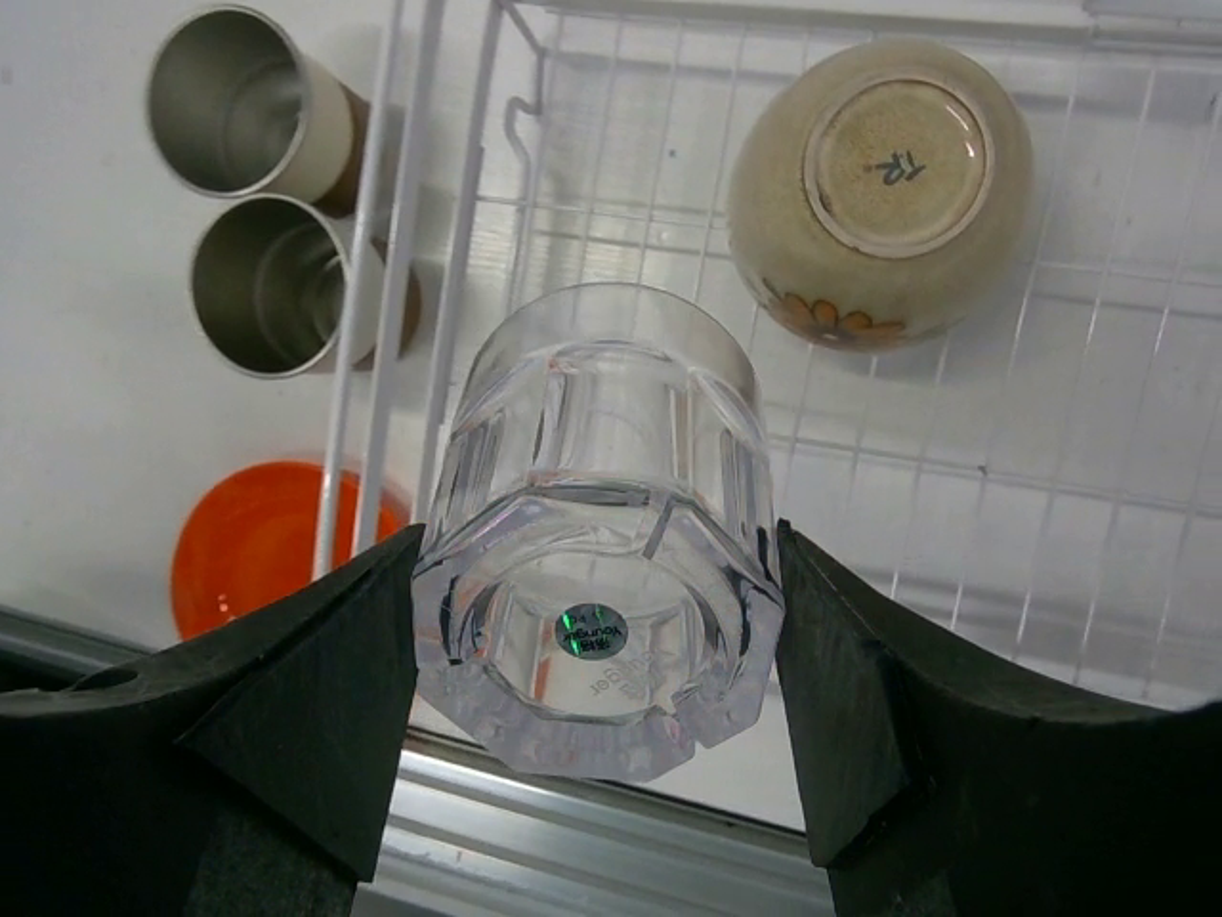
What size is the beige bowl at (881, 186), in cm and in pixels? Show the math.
True span ≈ 9.8 cm
Opposite edges: (781, 95), (978, 292)
Span in pixels = sqrt((978 - 781)^2 + (292 - 95)^2) = 279 px
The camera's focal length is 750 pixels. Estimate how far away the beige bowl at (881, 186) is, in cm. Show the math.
Distance from the camera = focal length * true span / span in pixels = 750 * 9.8 / 279 = 26.3 cm
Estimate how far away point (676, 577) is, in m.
0.128
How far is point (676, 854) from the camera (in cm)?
39.4
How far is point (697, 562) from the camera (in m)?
0.125
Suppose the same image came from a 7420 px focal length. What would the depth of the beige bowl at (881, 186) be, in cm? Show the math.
Distance from the camera = focal length * true span / span in pixels = 7420 * 9.8 / 279 = 260.6 cm
